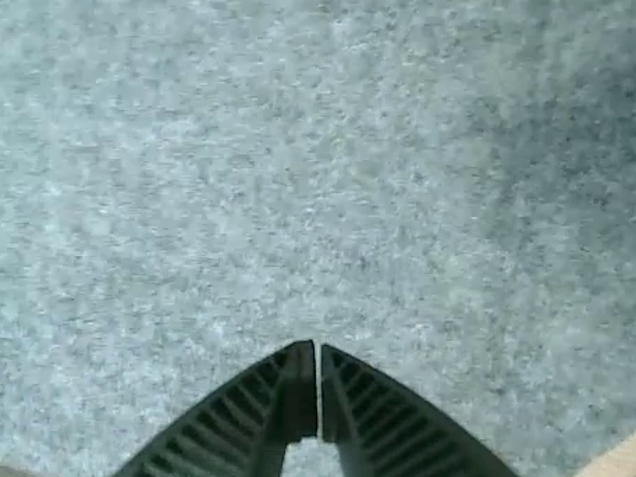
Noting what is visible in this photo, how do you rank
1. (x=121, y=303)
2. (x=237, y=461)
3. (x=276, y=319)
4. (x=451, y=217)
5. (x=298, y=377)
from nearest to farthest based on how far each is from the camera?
(x=237, y=461) → (x=298, y=377) → (x=451, y=217) → (x=276, y=319) → (x=121, y=303)

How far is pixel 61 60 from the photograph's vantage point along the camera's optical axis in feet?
0.80

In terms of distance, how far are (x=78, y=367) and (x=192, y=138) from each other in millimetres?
111

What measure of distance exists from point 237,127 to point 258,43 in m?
0.03

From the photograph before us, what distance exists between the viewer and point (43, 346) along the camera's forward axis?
0.887 feet

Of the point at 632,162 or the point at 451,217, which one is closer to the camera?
the point at 632,162

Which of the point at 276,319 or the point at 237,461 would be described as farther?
the point at 276,319

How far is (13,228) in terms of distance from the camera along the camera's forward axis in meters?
0.27

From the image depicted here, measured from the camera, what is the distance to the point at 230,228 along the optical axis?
230 mm

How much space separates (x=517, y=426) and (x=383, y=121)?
109mm

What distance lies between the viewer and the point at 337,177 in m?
0.21

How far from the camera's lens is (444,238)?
201mm

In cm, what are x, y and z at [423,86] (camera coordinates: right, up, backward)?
(3.3, 4.7, -19.6)

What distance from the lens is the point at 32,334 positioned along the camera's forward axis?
0.27 meters

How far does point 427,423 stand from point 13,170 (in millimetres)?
218

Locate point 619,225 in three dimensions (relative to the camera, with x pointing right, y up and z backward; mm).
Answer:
(88, 4, -180)

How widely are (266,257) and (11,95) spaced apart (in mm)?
122

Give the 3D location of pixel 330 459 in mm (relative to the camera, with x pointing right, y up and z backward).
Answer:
(5, -81, -230)

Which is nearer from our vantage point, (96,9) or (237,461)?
(237,461)

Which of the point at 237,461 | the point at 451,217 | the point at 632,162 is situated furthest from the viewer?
the point at 451,217

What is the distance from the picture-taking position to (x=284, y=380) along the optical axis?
0.392 ft

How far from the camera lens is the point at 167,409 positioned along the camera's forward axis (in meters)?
0.25

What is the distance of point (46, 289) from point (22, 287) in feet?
0.04
